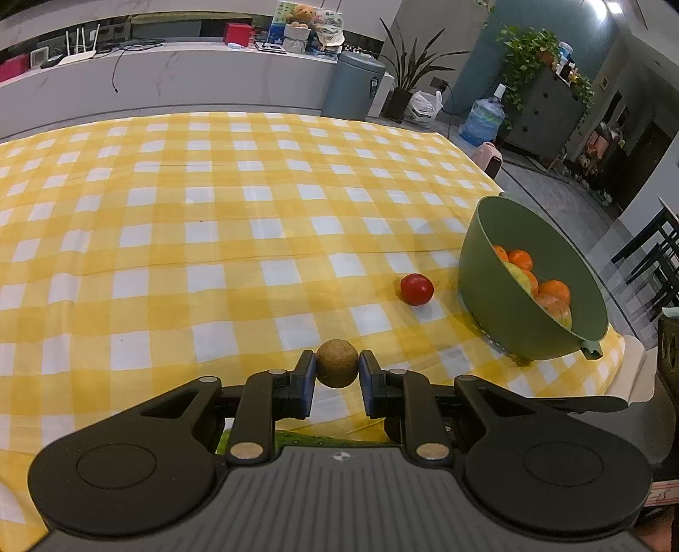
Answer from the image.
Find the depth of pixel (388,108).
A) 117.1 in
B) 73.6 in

B

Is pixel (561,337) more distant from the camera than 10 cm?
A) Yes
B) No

A

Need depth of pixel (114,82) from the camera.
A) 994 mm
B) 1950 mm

A

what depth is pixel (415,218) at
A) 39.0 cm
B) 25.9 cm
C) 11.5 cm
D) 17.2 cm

A

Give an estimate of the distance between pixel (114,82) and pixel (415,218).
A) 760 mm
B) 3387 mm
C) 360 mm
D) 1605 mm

D

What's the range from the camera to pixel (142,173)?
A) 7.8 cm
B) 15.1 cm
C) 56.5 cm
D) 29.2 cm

D

